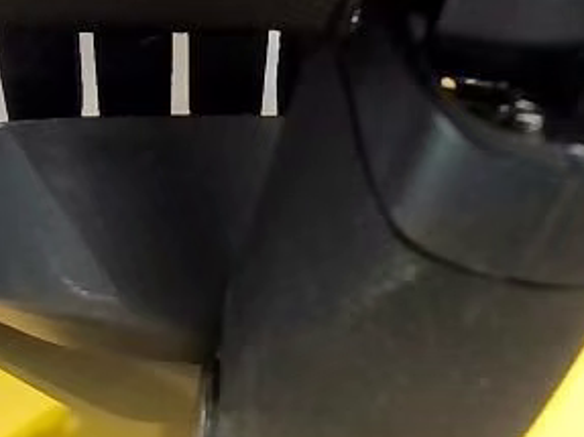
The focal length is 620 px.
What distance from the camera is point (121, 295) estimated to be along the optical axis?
0.080 m

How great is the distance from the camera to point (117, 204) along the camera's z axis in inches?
3.20

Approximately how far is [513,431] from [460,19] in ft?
0.155

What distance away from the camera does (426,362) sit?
0.228ft

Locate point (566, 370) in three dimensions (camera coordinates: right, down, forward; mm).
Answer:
(29, 16, 75)

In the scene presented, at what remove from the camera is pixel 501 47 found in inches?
2.39

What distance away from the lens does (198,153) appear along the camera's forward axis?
82 mm

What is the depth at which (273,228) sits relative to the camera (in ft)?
0.232

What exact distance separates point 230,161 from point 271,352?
0.082 feet

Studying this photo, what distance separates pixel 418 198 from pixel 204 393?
43 millimetres

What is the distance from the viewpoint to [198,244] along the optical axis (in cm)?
8.0

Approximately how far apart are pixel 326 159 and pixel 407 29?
0.050ft

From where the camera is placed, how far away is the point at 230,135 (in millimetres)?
82

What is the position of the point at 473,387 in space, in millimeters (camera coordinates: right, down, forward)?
(18, 17, 72)

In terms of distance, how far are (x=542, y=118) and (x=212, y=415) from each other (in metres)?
0.053

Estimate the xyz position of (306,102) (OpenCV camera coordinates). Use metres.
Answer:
(0.001, -0.013, 0.069)

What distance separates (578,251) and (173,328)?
46 mm

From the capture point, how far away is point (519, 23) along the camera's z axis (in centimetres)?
5.9

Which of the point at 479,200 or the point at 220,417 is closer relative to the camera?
the point at 479,200

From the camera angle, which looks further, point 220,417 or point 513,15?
point 220,417

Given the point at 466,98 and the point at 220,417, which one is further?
the point at 220,417
